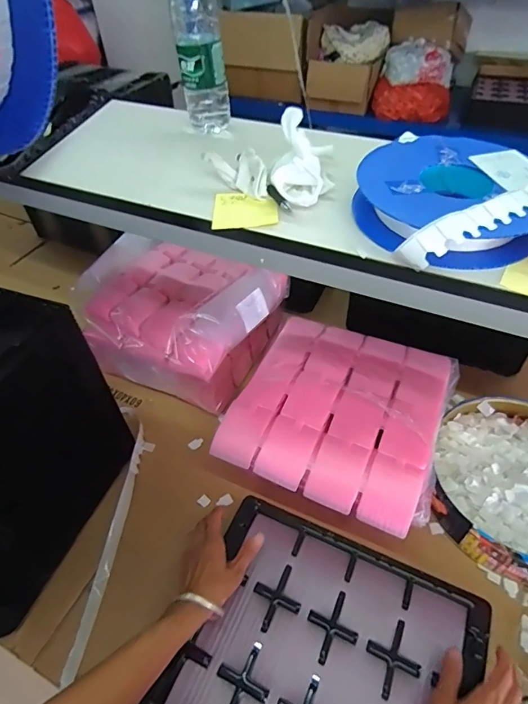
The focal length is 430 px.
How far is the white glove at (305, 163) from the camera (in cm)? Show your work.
Edge pixels: (301, 109), (284, 198)
True span ≈ 10.9 cm
Span in the image = √((301 - 284)² + (198 - 109)²) = 91 px
Distance from the camera = focal length · true span / span in the image = 430 · 10.9 / 91 = 51.5 cm
